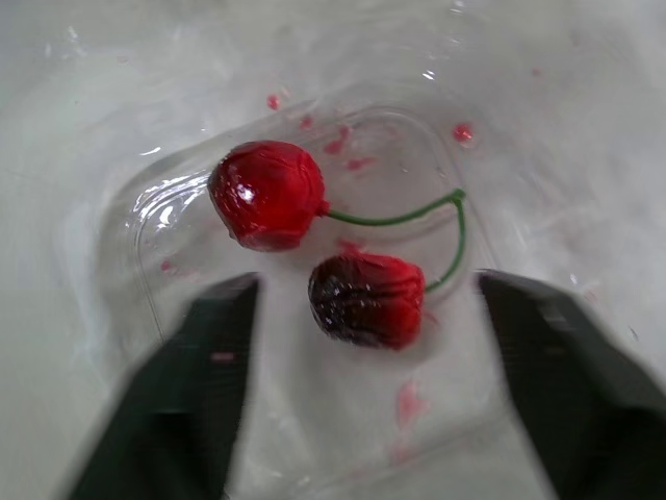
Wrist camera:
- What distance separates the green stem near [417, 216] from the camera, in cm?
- 12.4cm
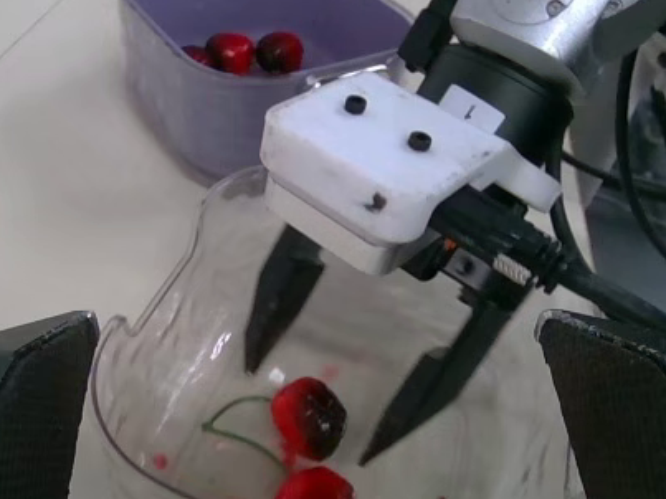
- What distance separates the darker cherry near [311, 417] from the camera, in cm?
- 23.9cm
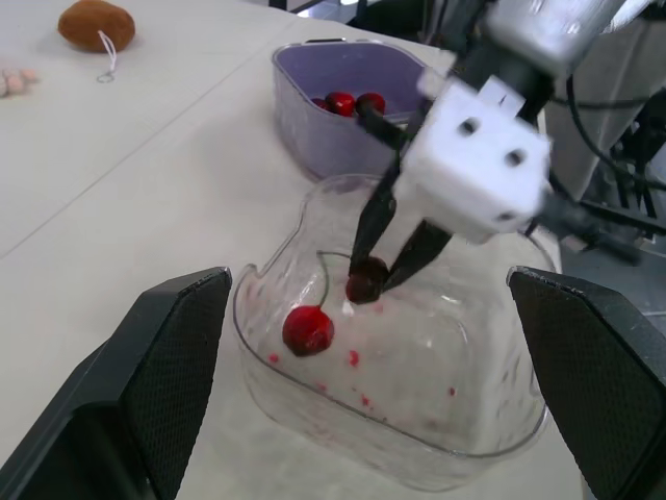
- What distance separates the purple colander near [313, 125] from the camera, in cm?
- 32.6cm
